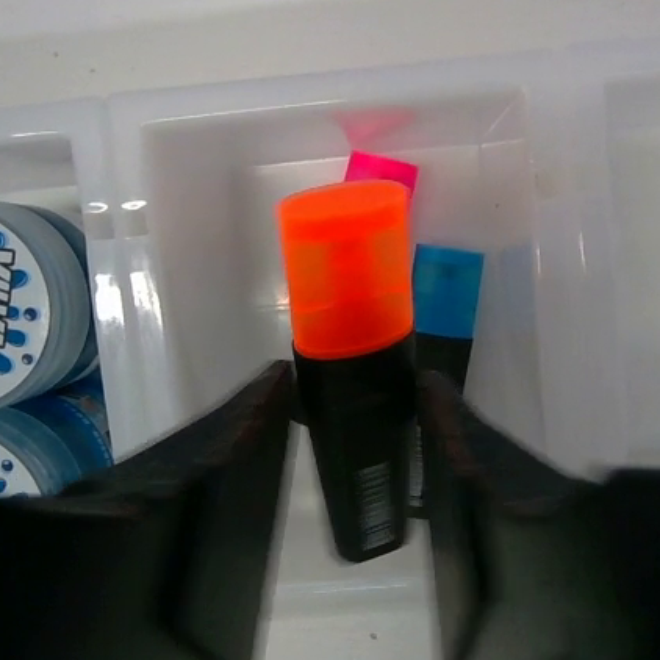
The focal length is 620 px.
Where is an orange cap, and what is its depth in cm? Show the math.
Position in the image: (344, 233)
Opposite edges: (341, 183), (360, 354)
Size in pixels = √((360 − 341)² + (354 − 183)²) = 172 px
Real size ≈ 3.7 cm
Distance from the camera = focal length × real size ÷ size in pixels = 620 × 3.7 ÷ 172 = 13.3 cm
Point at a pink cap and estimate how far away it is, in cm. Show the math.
Position in the image: (363, 165)
Opposite edges: (348, 165), (416, 179)
Size in pixels = √((416 − 348)² + (179 − 165)²) = 69 px
Real size ≈ 2.5 cm
Distance from the camera = focal length × real size ÷ size in pixels = 620 × 2.5 ÷ 69 = 22.5 cm
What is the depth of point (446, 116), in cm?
17.4
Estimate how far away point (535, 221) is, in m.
0.16
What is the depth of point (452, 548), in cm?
7.5
